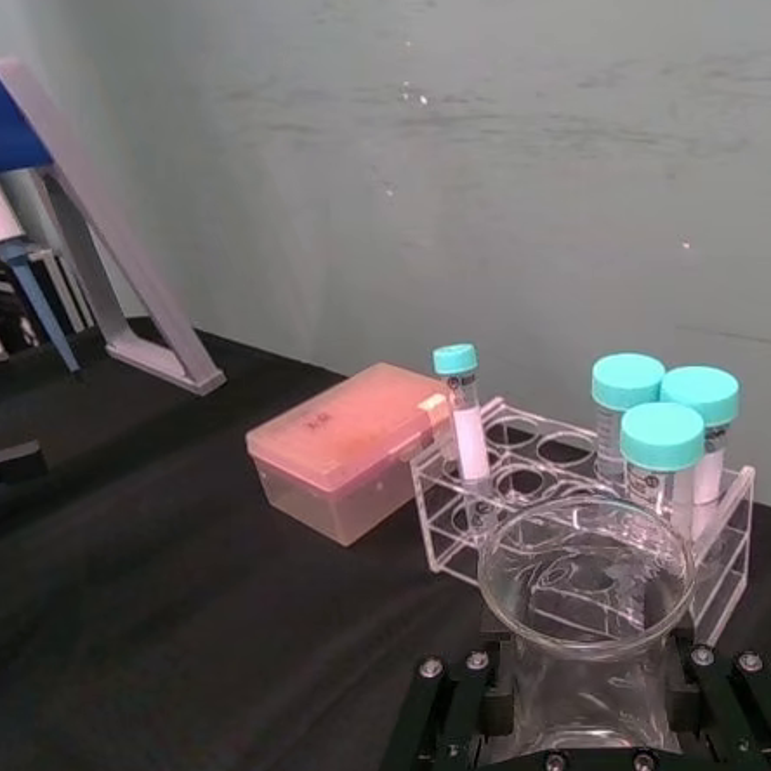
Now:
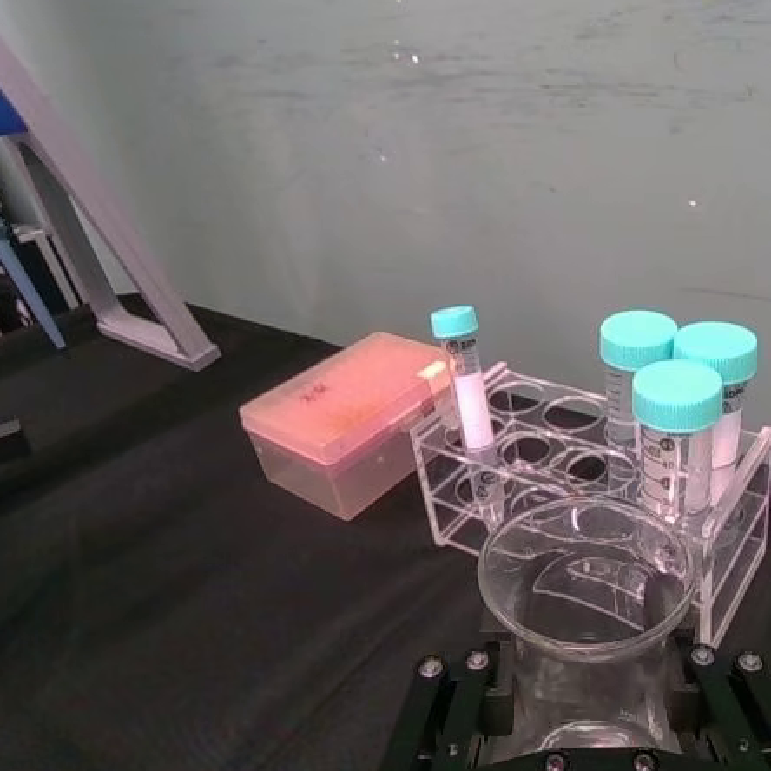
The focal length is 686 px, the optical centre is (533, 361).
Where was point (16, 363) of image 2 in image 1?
[26, 384]
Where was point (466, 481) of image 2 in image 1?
[461, 510]
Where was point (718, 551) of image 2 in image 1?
[698, 583]
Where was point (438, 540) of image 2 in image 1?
[433, 567]
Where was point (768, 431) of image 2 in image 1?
[749, 470]
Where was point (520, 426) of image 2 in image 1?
[514, 458]
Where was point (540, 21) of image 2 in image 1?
[545, 70]
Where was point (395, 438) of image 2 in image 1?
[394, 467]
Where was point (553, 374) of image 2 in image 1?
[547, 410]
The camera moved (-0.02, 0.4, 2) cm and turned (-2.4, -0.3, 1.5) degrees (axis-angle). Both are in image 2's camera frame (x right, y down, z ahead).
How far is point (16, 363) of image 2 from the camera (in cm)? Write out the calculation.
Match in image 1: (26, 384)
Lens distortion: small
With the camera's turn undone = (26, 384) rotated by (2.4, 0.3, -1.5) degrees = (32, 368)
Parallax in x = 32 − 16 = 16 px
Pixels from centre = 32 − 533 = -501 px
Depth = (focal length × move right − pixels from centre × move ahead) ÷ parallax = (686 × (-0.02) − (-501) × 2) ÷ 16 = (-13.72 − (-1002)) ÷ 16 = 988.28 ÷ 16 = 61.8 cm
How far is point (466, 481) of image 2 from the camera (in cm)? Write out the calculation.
Match in image 1: (461, 510)
Lens distortion: small
With the camera's turn undone = (461, 510) rotated by (2.4, 0.3, -1.5) degrees = (469, 482)
Parallax in x = 469 − 466 = 3 px, too small to triangulate
Estimated depth ≈ 36.8 cm
